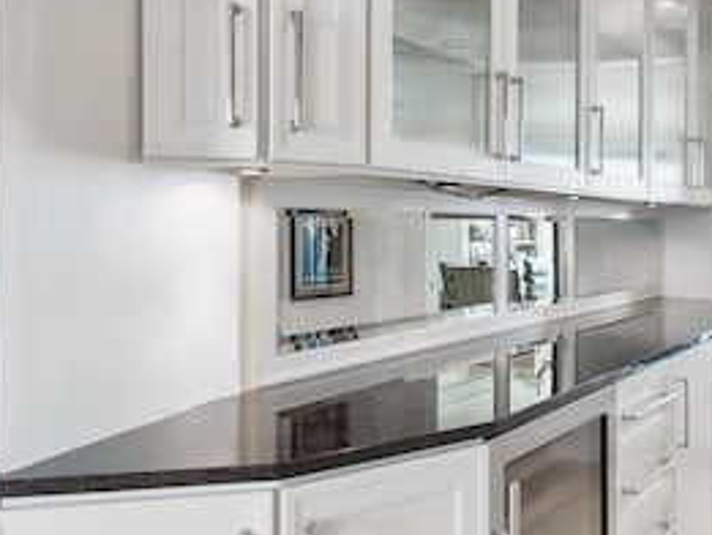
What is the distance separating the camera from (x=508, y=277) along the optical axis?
117 inches

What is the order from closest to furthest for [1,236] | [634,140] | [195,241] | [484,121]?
[1,236] < [195,241] < [484,121] < [634,140]

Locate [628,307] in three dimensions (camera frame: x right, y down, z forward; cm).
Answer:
(117, 17, 391)

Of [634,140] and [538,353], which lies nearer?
[538,353]

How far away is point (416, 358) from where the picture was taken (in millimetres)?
2462

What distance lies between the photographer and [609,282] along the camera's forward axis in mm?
3780

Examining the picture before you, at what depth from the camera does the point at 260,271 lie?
1968 mm

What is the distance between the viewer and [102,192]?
5.34 ft

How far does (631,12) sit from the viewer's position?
3.07 m

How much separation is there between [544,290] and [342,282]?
3.95 ft

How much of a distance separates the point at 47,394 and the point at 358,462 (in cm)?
49

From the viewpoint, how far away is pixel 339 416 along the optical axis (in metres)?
1.78

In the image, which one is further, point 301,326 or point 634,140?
point 634,140

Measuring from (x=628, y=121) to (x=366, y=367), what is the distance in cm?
138

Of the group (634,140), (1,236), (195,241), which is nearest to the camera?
(1,236)

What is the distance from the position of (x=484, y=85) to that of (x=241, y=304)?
78 cm

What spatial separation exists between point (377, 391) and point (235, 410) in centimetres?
33

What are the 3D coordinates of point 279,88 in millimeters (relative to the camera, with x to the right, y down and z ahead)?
(-129, -315, 1651)

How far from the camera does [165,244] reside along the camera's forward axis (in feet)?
5.82

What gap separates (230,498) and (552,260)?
6.69 feet

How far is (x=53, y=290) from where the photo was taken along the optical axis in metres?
1.54

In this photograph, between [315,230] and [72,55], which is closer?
[72,55]

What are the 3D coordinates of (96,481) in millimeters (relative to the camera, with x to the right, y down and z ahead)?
(-363, 302, 1451)
